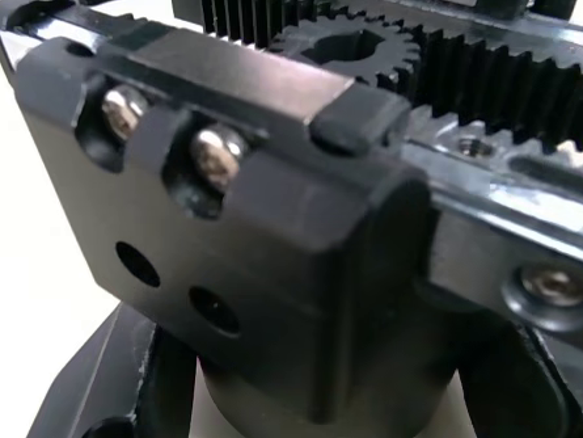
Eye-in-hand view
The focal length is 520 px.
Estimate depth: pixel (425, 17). roughly 0.064 m
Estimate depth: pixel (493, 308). roughly 0.050 m
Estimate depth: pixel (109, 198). roughly 0.053 m
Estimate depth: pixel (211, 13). roughly 0.079 m
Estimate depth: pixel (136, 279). roughly 0.060 m
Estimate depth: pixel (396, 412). roughly 0.073 m
